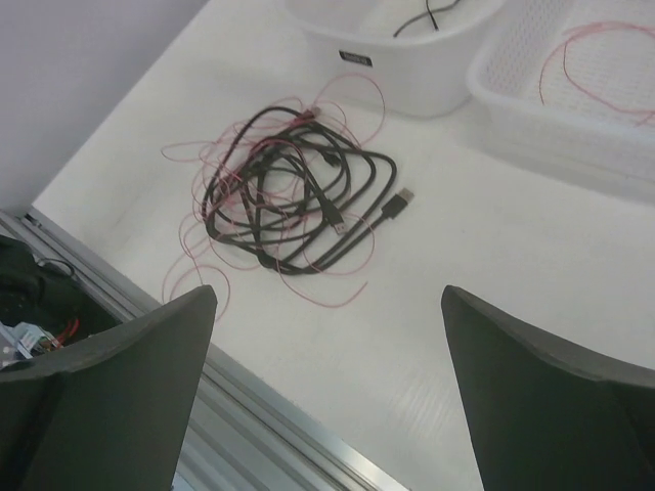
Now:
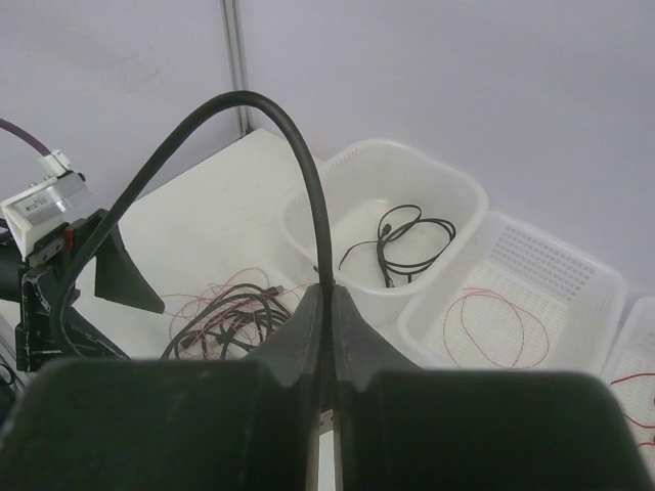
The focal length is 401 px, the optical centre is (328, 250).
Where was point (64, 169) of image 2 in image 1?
moved
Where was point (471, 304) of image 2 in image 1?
[576, 48]
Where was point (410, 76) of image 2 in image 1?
out of view
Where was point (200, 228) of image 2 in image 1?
[211, 70]
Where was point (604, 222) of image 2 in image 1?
out of view
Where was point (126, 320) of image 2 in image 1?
[156, 184]
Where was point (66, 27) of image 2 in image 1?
out of view
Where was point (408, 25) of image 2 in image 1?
out of view
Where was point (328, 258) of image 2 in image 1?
moved
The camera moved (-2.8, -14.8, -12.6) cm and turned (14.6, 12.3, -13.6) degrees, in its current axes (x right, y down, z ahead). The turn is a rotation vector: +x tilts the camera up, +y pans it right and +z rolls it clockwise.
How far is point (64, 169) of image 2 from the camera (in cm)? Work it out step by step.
In image 1: it moved, so can't triangulate
Estimated depth ≈ 33.9 cm
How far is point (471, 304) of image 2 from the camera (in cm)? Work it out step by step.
In image 1: (576, 48)
Lens distortion: small
With the camera's turn undone = (576, 48) rotated by (-14.6, -12.3, 13.6) degrees = (480, 219)
Parallax in y = 219 - 304 = -85 px
Pixels from centre = 219 - 250 = -31 px
Depth = (focal length * move down - pixels from centre * move ahead) / parallax = (401 * (-14.8) - (-31) * (-12.6)) / (-85) = (-5934.8 - 390.6) / (-85) = -6325.4 / (-85) = 74.4 cm
